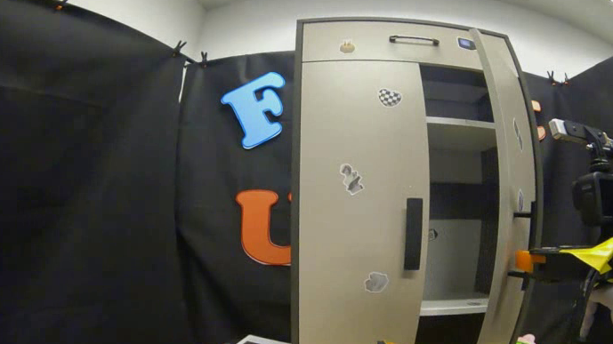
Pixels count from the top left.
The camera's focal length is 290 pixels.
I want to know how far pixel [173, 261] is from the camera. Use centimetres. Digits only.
100.1
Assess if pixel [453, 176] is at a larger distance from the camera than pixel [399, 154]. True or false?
true
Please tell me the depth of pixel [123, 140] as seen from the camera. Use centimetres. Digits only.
82.2
